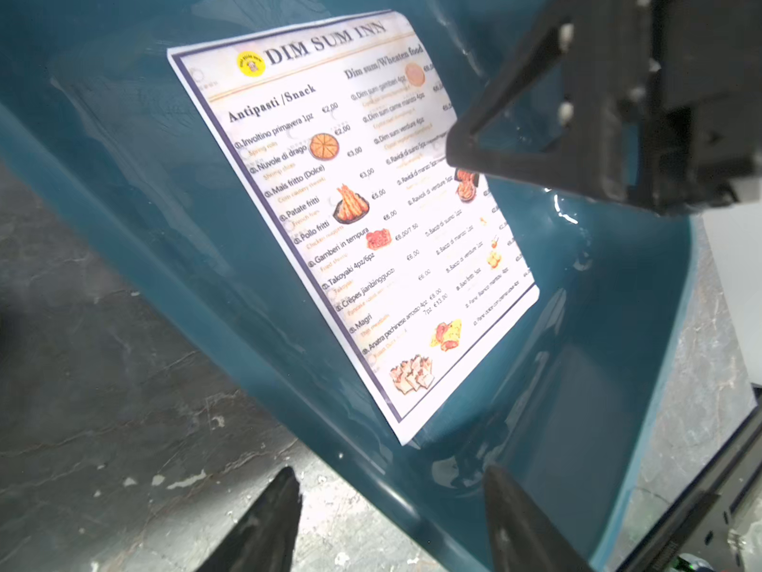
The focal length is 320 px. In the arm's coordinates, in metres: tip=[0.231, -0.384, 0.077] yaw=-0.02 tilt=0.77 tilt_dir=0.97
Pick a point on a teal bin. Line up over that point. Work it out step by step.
Teal bin: at (58, 78)
Going straight down, the gripper lands at: (325, 421)
Gap right in the picture ≈ -0.109 m
Gap up in the picture ≈ 0.130 m
Picture right, in the arm's axes = (cos(yaw), sin(yaw)) = (cos(-0.02), sin(-0.02)) = (1.000, -0.020)
Picture up, in the arm's axes = (-sin(yaw), cos(yaw)) = (0.020, 1.000)
Move = gap right * picture right + gap up * picture up = -0.109 * (1.000, -0.020) + 0.130 * (0.020, 1.000) = (-0.106, 0.132) m
Target = tip + move = (0.231, -0.384) + (-0.106, 0.132) = (0.125, -0.252) m
Distance to move = sqrt((-0.106)^2 + 0.132^2) = 0.169 m
Lined up before the move (within 0.02 m)? 0.169 >= 0.02, so no
